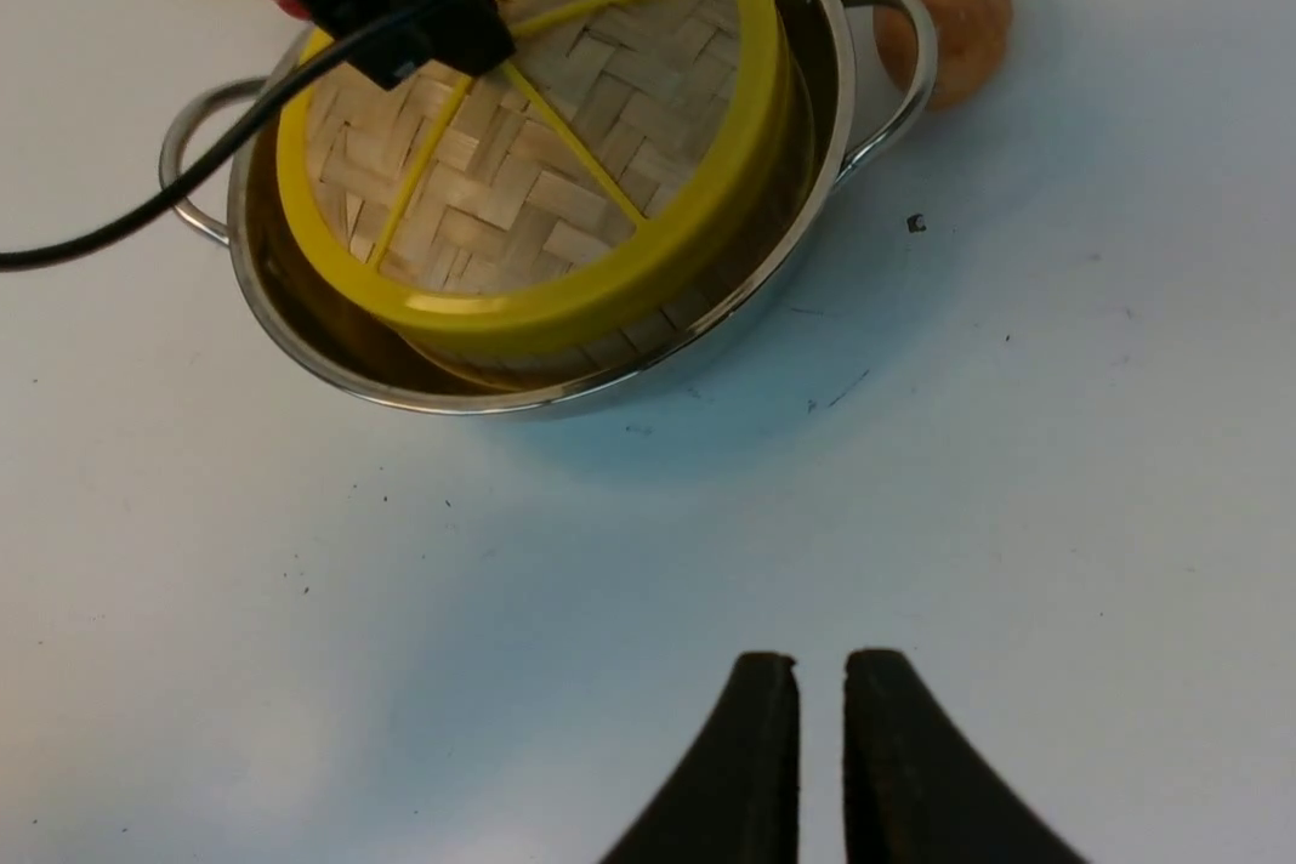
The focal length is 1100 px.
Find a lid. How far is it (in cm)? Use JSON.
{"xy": [510, 200], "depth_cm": 41.2}
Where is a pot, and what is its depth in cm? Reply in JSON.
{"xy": [344, 346], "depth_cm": 44.2}
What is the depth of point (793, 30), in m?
0.459
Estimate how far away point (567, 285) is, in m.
0.401
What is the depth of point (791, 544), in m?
0.440
